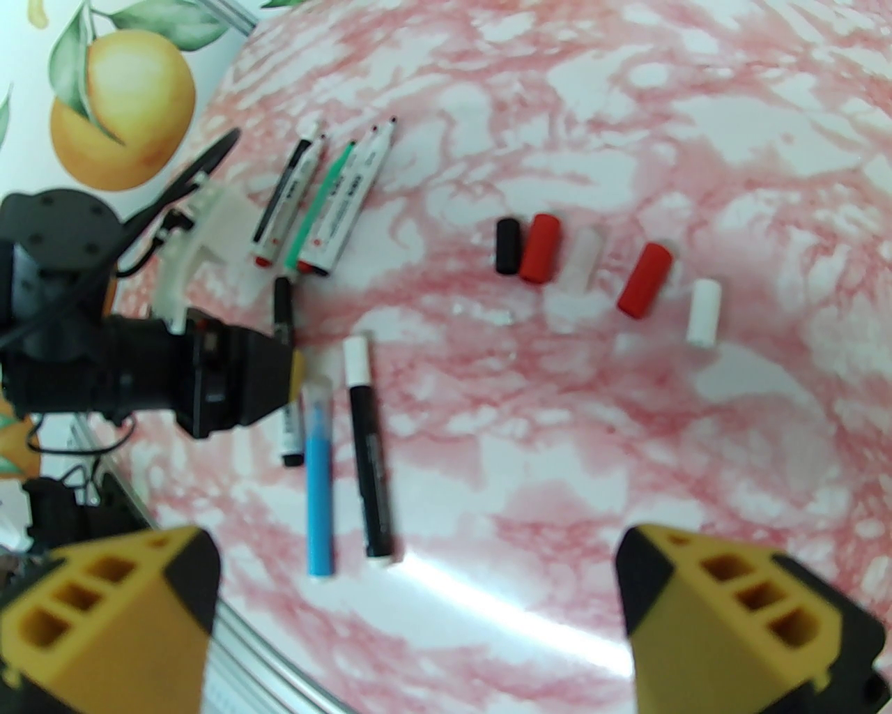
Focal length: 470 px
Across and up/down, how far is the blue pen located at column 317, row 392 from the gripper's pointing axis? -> Left: 7.2 cm, down: 9.5 cm
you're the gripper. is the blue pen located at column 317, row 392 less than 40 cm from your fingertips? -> Yes
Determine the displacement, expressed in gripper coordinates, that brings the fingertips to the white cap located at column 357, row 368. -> Left: 4.0 cm, down: 6.4 cm, forward: 18.8 cm
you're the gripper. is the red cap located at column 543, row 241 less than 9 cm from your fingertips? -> No
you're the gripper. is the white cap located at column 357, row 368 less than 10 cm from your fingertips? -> No
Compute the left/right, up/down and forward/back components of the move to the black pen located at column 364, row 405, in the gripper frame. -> Left: 3.5 cm, down: 7.9 cm, forward: 17.0 cm
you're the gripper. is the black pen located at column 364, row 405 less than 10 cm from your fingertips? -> No
